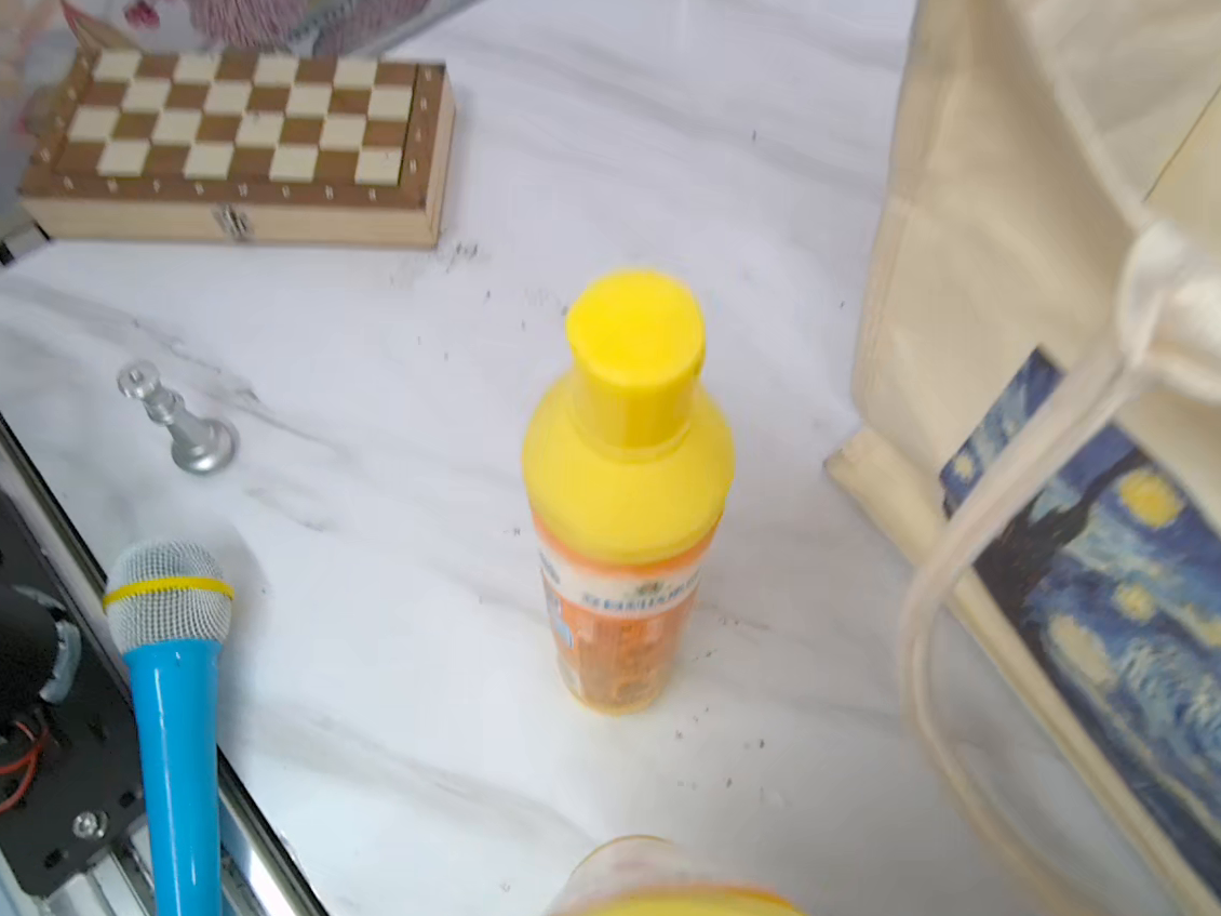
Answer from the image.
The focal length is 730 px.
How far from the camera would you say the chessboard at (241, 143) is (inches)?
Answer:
17.6 inches.
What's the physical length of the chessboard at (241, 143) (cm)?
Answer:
24.6 centimeters.
